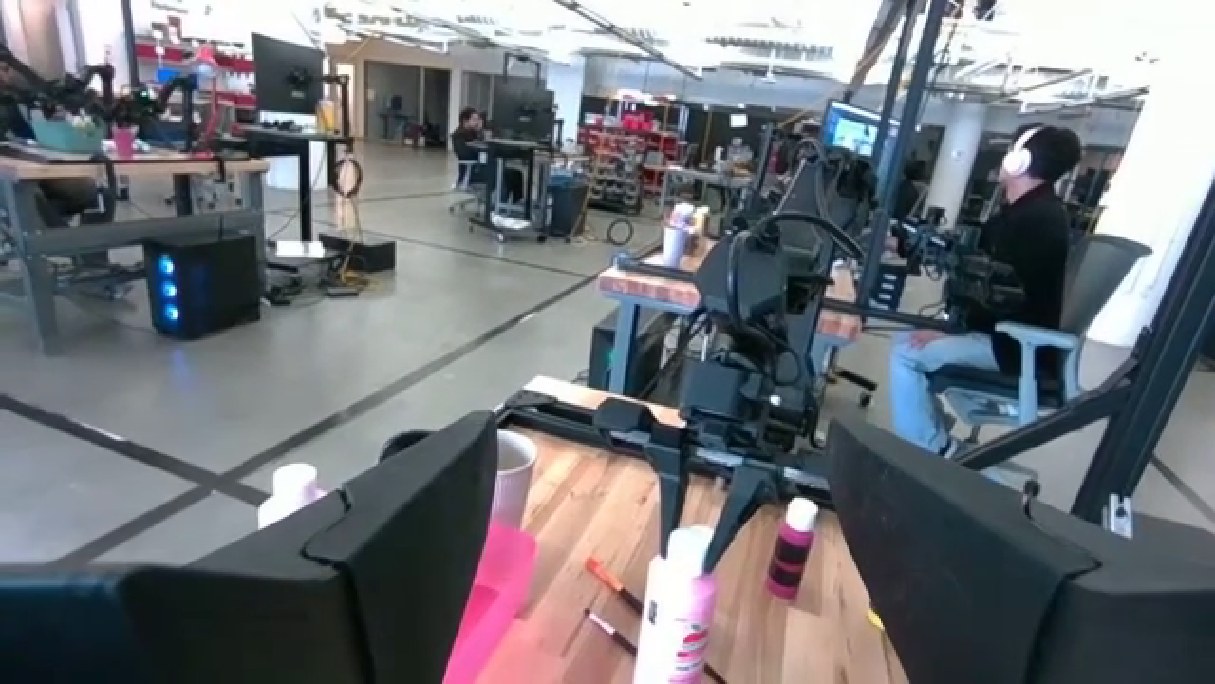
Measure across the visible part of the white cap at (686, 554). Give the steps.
Physical size ≈ 3.3 cm
Endpoints: (681, 575), (693, 527)
Size in pixels = √((693 − 681)² + (575 − 527)²) = 49 px
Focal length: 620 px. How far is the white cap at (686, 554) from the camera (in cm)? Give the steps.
Depth = focal length × physical size ÷ size in pixels = 620 × 3.3 ÷ 49 = 41.8 cm
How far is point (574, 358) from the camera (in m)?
3.705
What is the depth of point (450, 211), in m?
6.241
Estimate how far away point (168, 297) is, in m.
3.140
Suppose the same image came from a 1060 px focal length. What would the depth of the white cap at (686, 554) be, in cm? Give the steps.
Depth = focal length × physical size ÷ size in pixels = 1060 × 3.3 ÷ 49 = 71.4 cm
